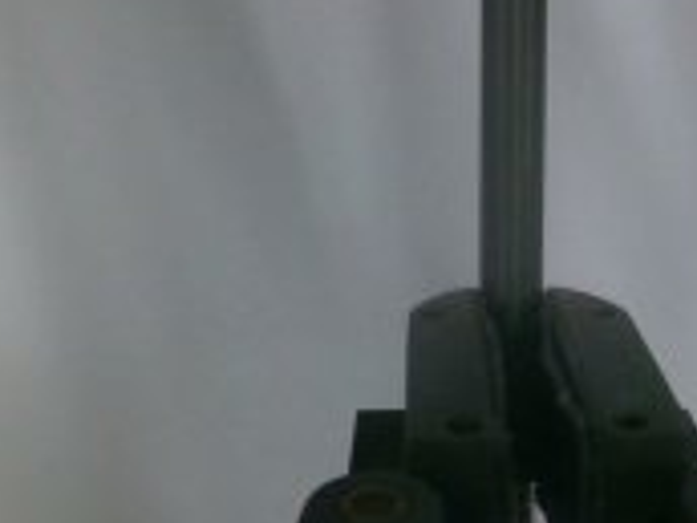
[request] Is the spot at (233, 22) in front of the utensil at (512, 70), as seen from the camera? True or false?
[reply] false
